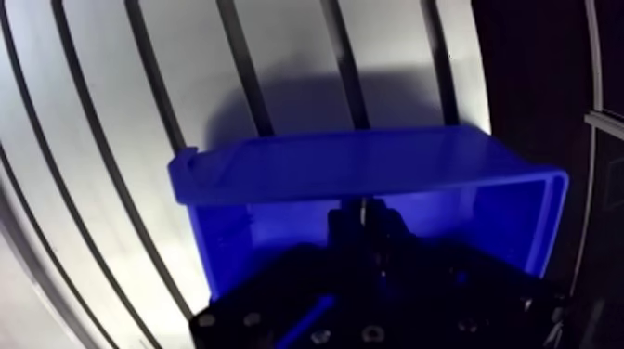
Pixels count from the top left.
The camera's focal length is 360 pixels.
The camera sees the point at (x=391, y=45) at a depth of 168 mm.
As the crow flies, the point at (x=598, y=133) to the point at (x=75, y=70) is 1700 mm.
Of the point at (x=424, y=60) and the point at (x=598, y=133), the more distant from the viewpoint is the point at (x=598, y=133).
